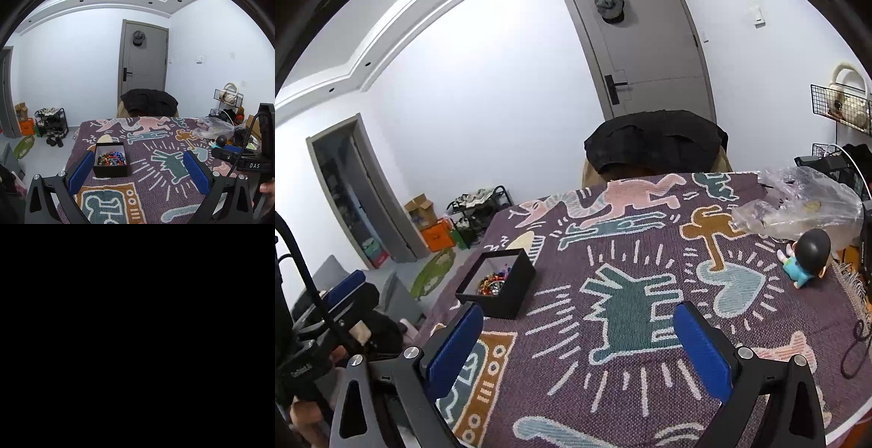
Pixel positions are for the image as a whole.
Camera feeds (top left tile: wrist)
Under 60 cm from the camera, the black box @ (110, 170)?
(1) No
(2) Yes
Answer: (2) Yes
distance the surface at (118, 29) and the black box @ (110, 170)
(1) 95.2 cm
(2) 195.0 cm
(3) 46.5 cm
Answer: (2) 195.0 cm
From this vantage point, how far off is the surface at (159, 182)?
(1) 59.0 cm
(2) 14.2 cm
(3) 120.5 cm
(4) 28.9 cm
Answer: (4) 28.9 cm
